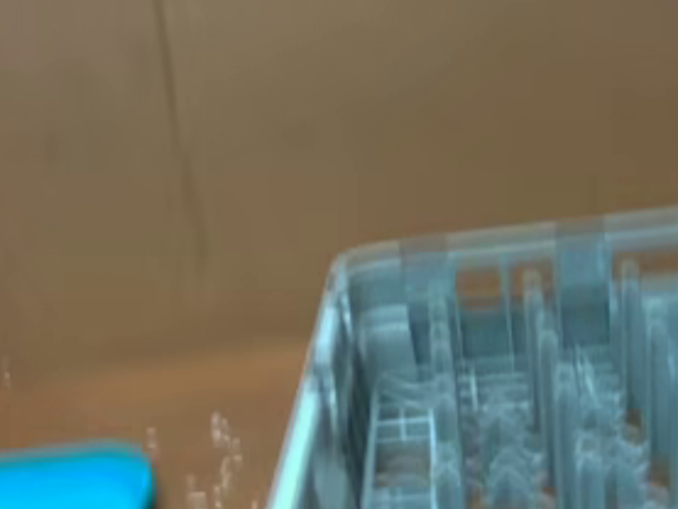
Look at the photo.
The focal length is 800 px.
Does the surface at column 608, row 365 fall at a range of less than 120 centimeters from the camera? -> yep
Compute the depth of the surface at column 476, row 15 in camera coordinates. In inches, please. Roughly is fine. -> approx. 22 inches
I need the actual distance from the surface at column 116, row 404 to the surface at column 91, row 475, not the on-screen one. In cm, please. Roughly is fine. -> approx. 11 centimeters
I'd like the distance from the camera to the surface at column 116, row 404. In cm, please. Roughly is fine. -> approx. 59 centimeters
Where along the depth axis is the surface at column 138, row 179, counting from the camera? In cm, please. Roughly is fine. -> approx. 62 centimeters
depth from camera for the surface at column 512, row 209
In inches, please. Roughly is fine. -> approx. 24 inches
